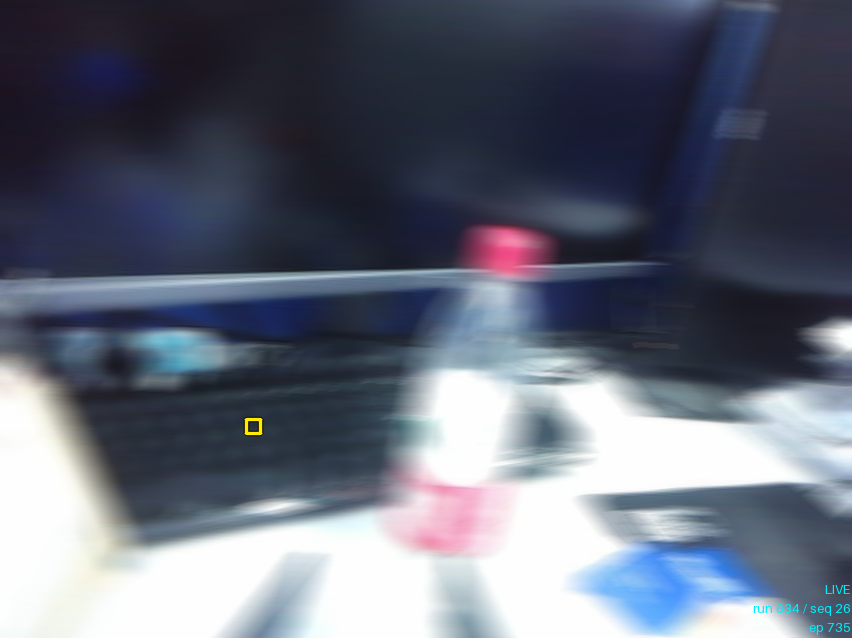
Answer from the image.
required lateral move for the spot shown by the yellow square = left
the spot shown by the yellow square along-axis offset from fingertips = 0.267 m
